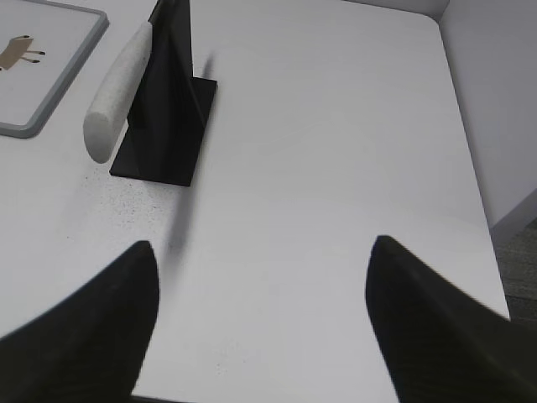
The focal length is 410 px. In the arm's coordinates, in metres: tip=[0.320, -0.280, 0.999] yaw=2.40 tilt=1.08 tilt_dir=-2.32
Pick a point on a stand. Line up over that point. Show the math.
Stand: pixel (172, 109)
Where the gripper would land: below the image
Error right in the image: about -0.083 m
Error up in the image: about 0.251 m
Image right, in the arm's axes = (cos(yaw), sin(yaw)) = (cos(2.40), sin(2.40)) = (-0.737, 0.675)
Image up, in the arm's axes = (-sin(yaw), cos(yaw)) = (-0.675, -0.737)
Move = error right * image right + error up * image up = -0.083 * (-0.737, 0.675) + 0.251 * (-0.675, -0.737) = (-0.108, -0.241) m
Goal = tip + move = (0.320, -0.280) + (-0.108, -0.241) = (0.212, -0.521) m
Distance to move = sqrt((-0.108)^2 + (-0.241)^2) = 0.264 m
Lined up already (within 0.02 m)? 0.264 >= 0.02, so no
